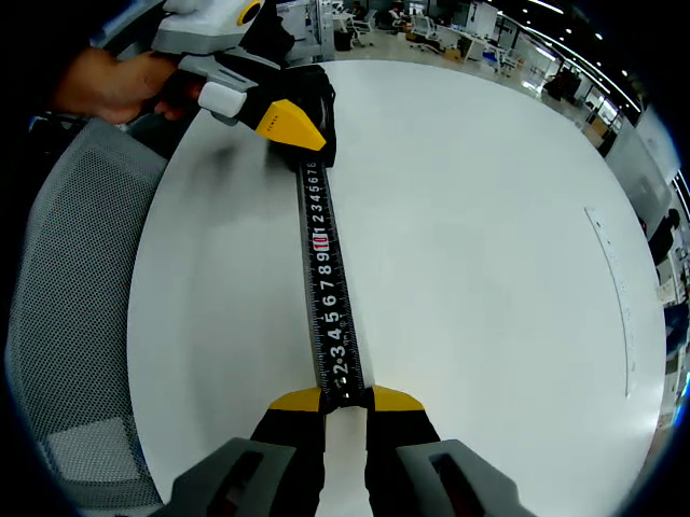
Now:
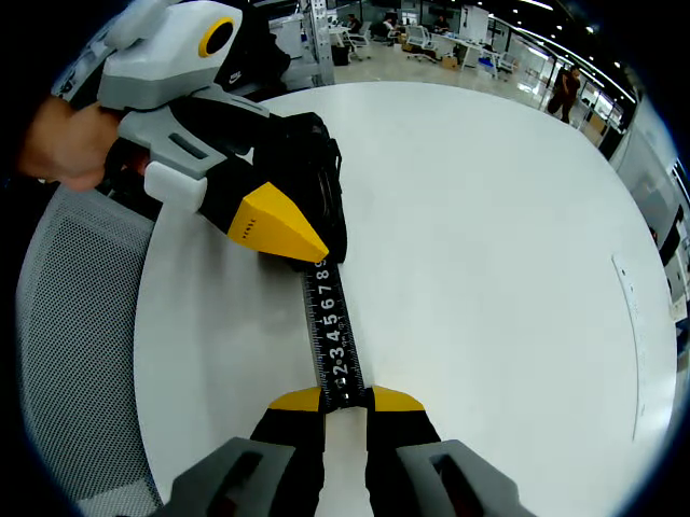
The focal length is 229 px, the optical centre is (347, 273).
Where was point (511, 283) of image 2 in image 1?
[475, 192]
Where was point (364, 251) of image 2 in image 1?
[349, 159]
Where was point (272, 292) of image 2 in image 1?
[272, 186]
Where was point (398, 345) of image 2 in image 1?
[374, 220]
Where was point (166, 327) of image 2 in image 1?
[172, 228]
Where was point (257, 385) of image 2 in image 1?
[249, 255]
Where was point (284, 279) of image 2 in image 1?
[283, 177]
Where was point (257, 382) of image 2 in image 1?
[249, 253]
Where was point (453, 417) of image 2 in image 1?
[428, 288]
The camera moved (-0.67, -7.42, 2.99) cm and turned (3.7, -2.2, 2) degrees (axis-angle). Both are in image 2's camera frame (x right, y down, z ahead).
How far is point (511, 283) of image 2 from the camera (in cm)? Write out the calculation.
In image 1: (475, 192)
Lens distortion: too large to triangulate
Depth by eye ≈ 14.4 cm
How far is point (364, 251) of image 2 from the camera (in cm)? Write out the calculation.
In image 1: (349, 159)
Lens distortion: too large to triangulate
Depth by eye ≈ 16.2 cm
